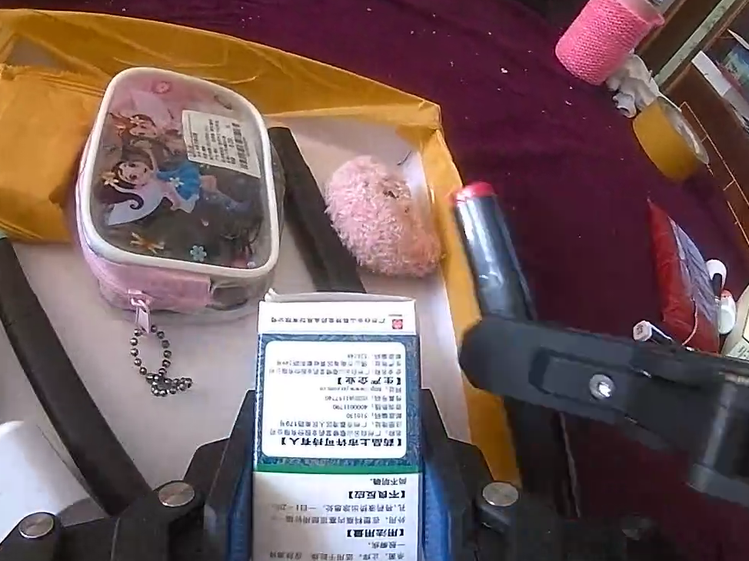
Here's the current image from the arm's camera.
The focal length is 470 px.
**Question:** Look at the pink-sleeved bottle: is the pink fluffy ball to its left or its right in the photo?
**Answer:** left

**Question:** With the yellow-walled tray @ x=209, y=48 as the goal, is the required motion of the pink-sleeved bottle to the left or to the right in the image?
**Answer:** left

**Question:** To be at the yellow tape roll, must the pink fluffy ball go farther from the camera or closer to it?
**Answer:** farther

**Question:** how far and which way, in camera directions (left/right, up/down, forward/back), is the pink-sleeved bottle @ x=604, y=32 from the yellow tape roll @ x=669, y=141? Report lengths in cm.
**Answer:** 7.7cm left / 12.4cm up / 0.7cm back

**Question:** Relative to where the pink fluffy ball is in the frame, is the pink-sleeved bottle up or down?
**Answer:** up

